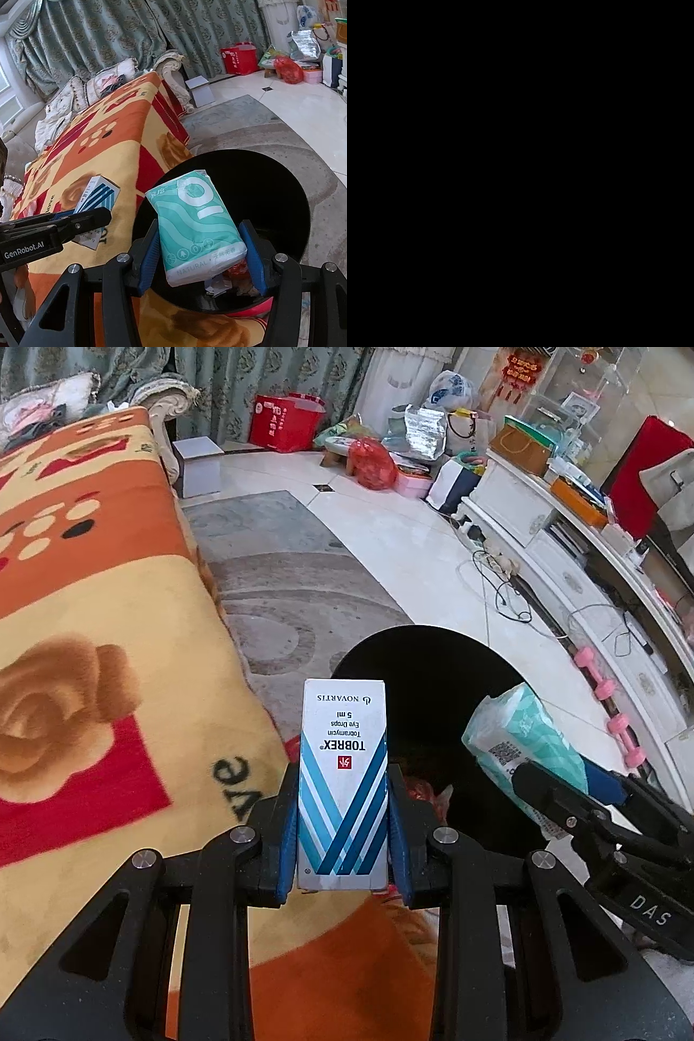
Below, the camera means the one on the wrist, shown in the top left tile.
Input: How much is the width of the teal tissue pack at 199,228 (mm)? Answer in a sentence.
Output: The real width of the teal tissue pack at 199,228 is roughly 48 millimeters.
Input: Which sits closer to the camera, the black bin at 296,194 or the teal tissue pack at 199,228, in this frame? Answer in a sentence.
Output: Between the teal tissue pack at 199,228 and the black bin at 296,194, the nearer to the camera turns out to be the teal tissue pack.
